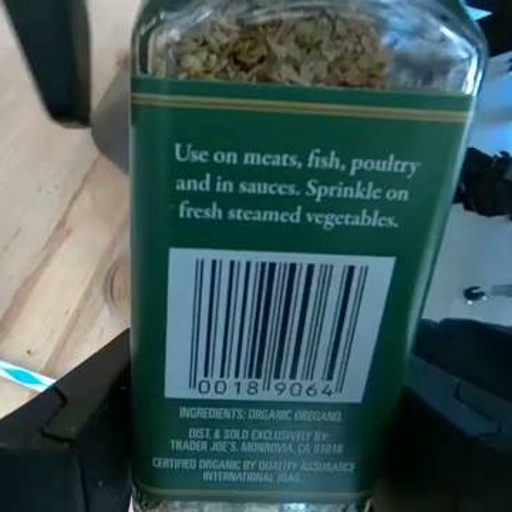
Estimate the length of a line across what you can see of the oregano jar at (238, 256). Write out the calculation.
Real span ≈ 3.9 cm
Opposite edges: (132, 256), (435, 256)
Apparent span = 435 − 132 = 303 px
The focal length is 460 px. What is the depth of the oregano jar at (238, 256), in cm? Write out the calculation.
Depth = focal length × real span / apparent span = 460 × 3.9 / 303 = 5.9 cm
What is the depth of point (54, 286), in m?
0.355
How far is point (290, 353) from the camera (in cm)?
6.3
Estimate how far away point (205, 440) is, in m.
0.069
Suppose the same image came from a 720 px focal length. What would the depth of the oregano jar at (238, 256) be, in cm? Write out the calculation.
Depth = focal length × real span / apparent span = 720 × 3.9 / 303 = 9.3 cm
